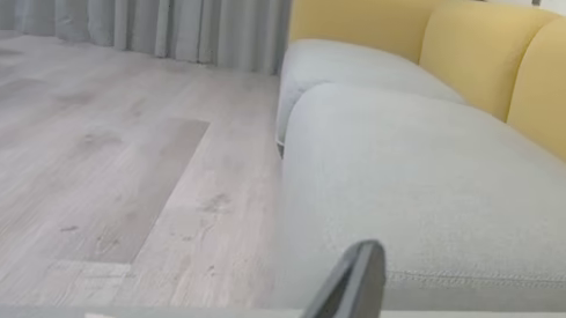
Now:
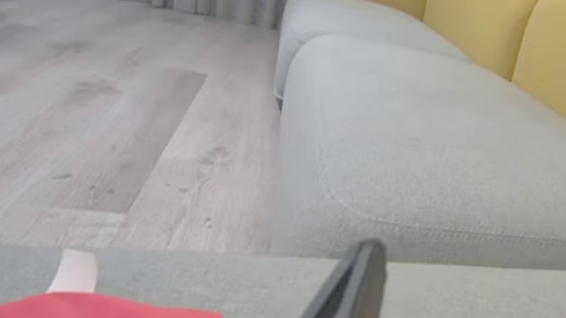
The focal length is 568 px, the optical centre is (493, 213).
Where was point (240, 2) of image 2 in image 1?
[241, 51]
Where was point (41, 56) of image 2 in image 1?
[47, 109]
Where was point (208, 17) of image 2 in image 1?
[210, 66]
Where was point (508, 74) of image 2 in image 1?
[503, 116]
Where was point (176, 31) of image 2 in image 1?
[179, 81]
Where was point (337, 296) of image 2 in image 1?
on the gripper
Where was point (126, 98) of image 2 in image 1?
[131, 149]
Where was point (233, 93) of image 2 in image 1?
[235, 140]
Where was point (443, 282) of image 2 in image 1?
out of view
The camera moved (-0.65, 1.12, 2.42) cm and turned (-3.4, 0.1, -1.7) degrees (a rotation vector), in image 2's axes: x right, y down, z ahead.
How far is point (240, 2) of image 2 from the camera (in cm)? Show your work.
Same point in image 1: (241, 51)
Lens distortion: small
With the camera's turn undone = (241, 51) rotated by (3.4, -0.1, 1.7) degrees = (240, 6)
Disparity in y = 6 - 2 = 4 px, too small to triangulate
Depth ≈ 319.8 cm
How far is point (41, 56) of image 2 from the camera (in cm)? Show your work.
Same point in image 1: (47, 109)
Lens distortion: too large to triangulate
Depth ≈ 178.7 cm
